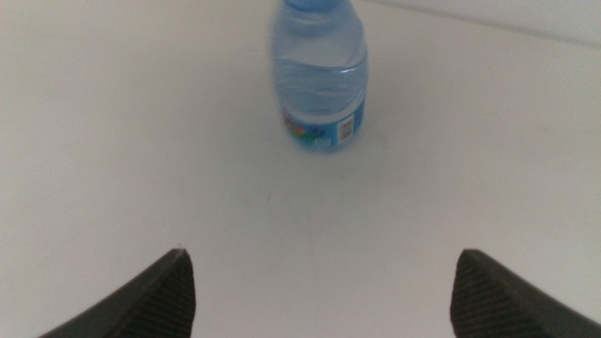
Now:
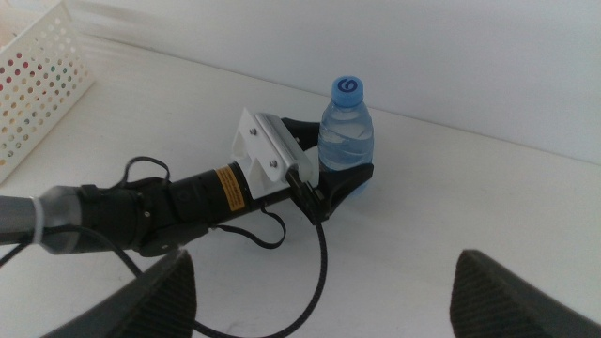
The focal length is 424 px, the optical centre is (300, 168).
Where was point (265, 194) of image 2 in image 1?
moved
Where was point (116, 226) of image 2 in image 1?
moved
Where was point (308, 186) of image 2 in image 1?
moved
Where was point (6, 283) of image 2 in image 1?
out of view
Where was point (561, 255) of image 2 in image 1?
out of view
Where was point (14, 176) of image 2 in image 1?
out of view
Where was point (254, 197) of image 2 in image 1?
moved
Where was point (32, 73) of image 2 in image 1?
out of view
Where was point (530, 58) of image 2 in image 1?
out of view
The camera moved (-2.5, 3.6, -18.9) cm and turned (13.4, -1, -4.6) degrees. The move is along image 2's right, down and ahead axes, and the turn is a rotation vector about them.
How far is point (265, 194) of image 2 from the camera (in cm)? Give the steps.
Match in image 1: it moved, so can't triangulate
Estimated depth: about 41.5 cm
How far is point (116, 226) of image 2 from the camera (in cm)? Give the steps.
Match in image 1: it moved, so can't triangulate
Estimated depth: about 35.0 cm
